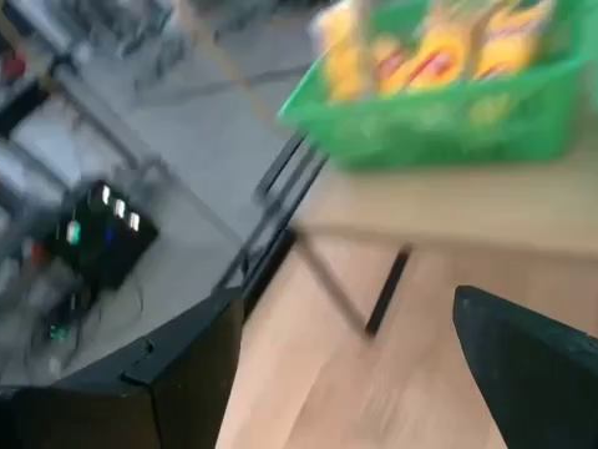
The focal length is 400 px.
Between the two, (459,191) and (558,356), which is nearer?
(558,356)

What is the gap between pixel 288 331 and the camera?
0.392m

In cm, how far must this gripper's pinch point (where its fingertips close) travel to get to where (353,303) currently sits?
27.5

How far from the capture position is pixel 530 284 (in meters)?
0.302

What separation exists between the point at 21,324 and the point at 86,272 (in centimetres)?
75.7

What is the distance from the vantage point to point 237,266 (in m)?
1.875

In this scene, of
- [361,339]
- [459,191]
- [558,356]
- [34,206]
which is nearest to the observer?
[558,356]

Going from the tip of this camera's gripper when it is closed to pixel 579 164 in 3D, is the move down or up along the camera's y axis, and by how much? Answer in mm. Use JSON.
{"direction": "up", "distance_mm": 48}

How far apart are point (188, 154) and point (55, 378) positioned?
1.688m

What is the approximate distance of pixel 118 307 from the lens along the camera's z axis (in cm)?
217.2

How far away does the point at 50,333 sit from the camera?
2349mm

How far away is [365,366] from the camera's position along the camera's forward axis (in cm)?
32.7

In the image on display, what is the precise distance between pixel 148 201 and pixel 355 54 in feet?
9.237

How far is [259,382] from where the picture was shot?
0.369 m

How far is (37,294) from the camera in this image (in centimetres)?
265.6

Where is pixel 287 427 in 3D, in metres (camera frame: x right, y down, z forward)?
(-0.009, 0.165, 0.326)

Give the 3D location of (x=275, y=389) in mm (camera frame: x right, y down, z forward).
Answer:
(-20, 146, 354)

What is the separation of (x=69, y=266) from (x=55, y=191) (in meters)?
0.521

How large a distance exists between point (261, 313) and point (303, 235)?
19.4 cm

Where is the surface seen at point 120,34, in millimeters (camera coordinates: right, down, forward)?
(-2114, -2253, 4847)

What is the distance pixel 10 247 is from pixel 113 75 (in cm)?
342.5

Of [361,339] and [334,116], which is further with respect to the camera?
[361,339]

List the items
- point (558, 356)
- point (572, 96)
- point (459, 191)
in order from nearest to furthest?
point (558, 356) → point (572, 96) → point (459, 191)

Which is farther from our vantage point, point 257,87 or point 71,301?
point 257,87

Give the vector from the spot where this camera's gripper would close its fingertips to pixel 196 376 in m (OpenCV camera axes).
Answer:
(-0.033, 0.007, -0.035)

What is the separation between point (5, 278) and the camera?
2426 millimetres

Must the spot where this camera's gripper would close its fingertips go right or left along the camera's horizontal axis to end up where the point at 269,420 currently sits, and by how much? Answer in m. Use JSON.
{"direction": "left", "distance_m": 0.038}
